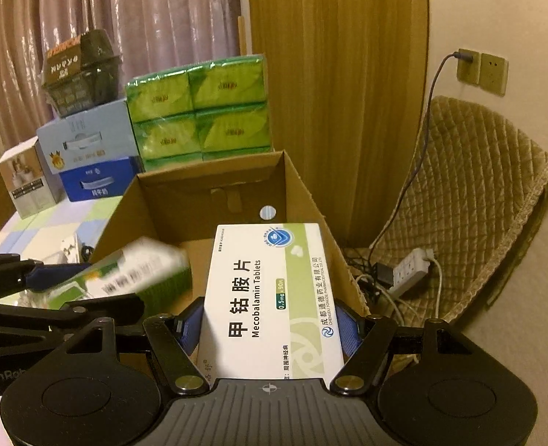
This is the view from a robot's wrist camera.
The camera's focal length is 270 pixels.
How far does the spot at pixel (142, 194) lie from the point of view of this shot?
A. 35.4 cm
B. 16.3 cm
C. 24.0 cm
A.
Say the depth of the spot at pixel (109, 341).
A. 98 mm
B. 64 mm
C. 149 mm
B.
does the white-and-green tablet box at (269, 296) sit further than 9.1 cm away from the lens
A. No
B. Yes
B.
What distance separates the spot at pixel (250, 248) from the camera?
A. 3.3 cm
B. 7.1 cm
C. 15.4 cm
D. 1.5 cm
C.
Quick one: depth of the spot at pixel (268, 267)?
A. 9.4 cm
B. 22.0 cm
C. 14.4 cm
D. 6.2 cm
C.
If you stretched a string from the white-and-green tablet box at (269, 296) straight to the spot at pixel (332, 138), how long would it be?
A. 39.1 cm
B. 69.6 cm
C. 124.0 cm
B.
